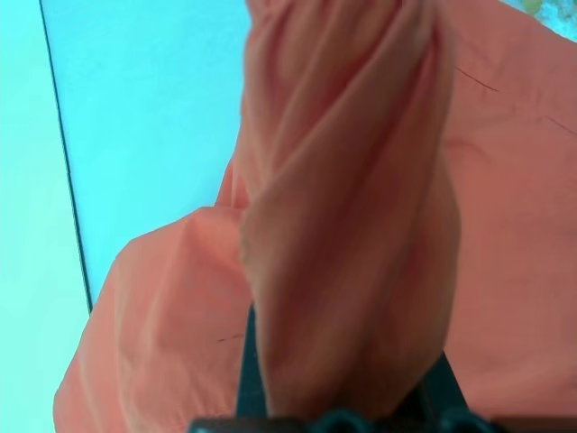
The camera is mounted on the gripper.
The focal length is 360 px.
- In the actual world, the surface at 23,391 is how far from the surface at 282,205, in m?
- That's roughly 0.350m.
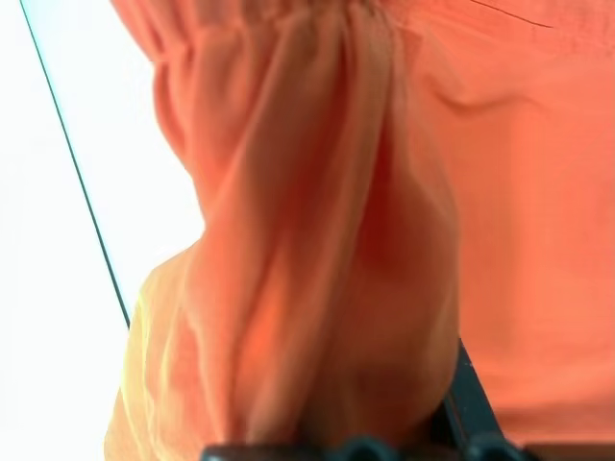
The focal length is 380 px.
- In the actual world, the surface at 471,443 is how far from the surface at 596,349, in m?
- That's roughly 0.130m.
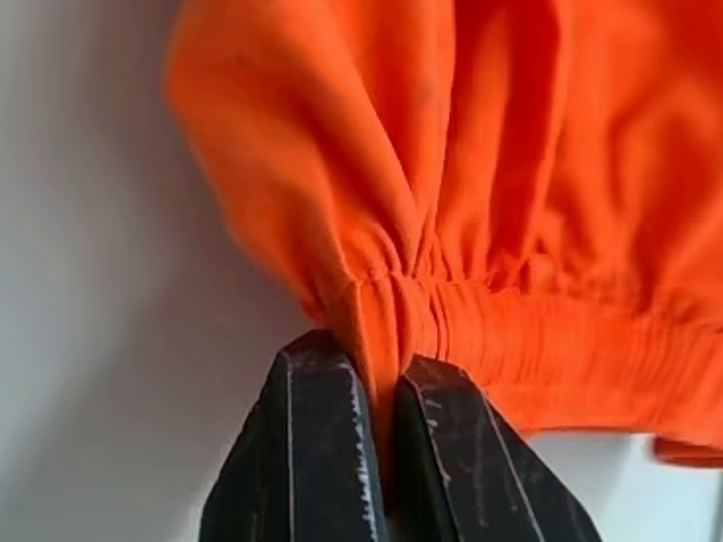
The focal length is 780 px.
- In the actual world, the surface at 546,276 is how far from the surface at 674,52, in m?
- That's roughly 0.044m.
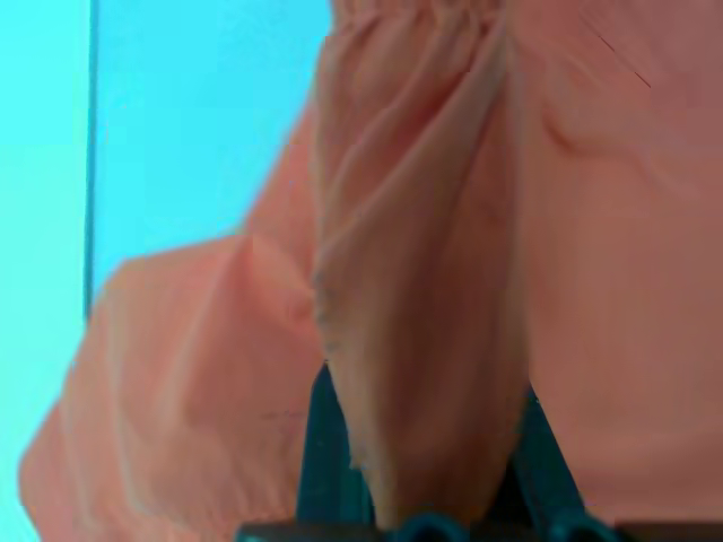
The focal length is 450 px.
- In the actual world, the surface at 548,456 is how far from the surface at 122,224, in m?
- That's roughly 0.287m.
